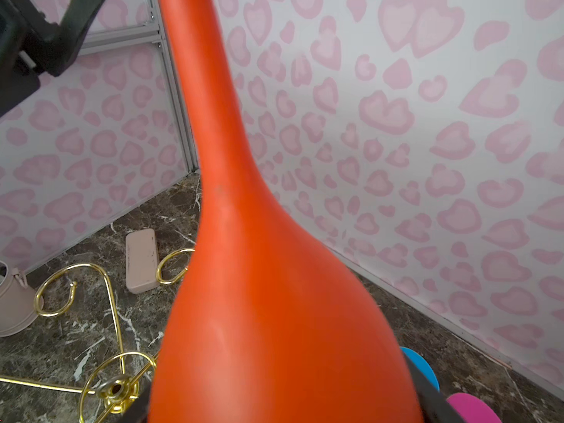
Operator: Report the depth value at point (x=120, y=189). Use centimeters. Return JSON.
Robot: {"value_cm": 79.6}
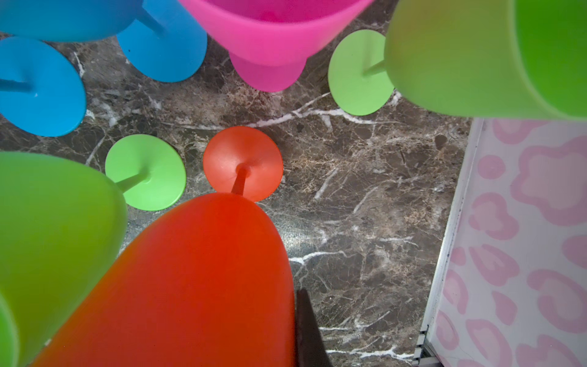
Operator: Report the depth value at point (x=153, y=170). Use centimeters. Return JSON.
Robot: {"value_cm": 20.7}
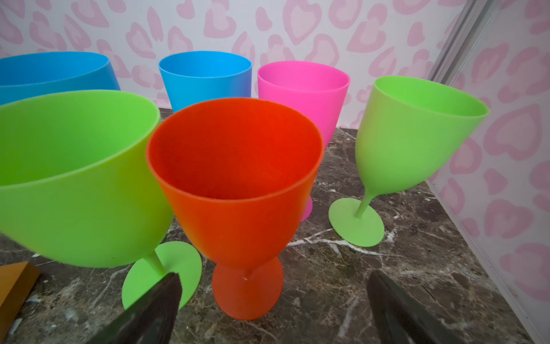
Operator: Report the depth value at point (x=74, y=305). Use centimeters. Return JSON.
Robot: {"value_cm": 17.9}
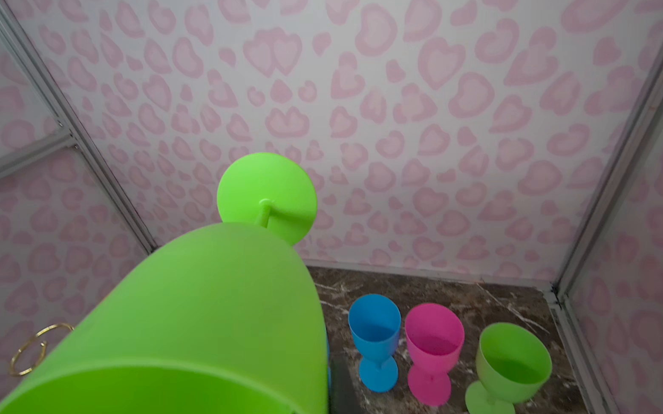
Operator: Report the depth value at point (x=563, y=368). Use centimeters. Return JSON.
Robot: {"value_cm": 51.7}
